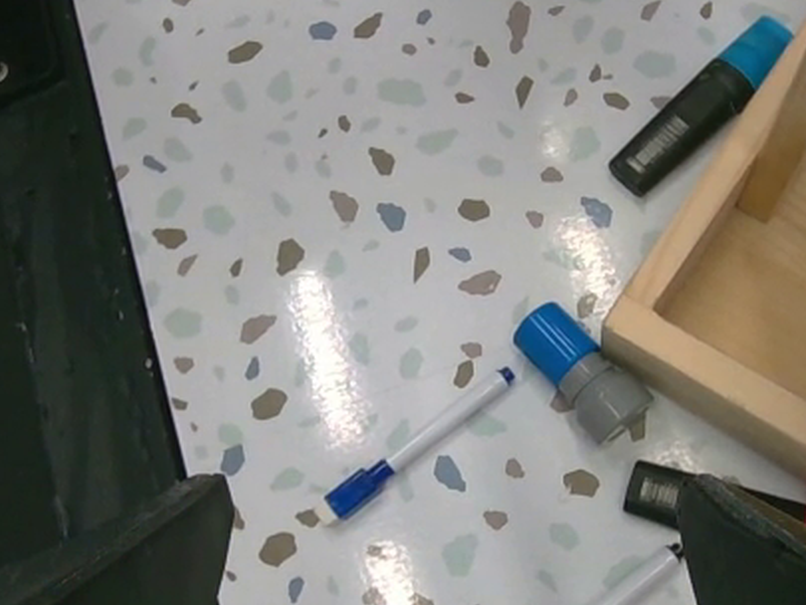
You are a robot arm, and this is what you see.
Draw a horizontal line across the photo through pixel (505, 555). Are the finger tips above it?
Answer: Yes.
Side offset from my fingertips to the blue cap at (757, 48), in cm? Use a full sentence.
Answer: The side offset from the fingertips to the blue cap at (757, 48) works out to 14.4 centimeters to the right.
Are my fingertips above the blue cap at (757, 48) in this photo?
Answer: No.
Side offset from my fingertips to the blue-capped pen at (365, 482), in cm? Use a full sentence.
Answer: The side offset from the fingertips to the blue-capped pen at (365, 482) works out to 4.1 centimeters to the left.
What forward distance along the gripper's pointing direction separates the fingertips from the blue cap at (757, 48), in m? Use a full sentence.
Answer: The fingertips would draw level with the blue cap at (757, 48) after a forward move of 0.285 meters.
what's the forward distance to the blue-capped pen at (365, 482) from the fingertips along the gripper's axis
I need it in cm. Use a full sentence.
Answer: Depth-wise, along the approach, the blue-capped pen at (365, 482) lies in front of the fingers by 12.0 centimeters.
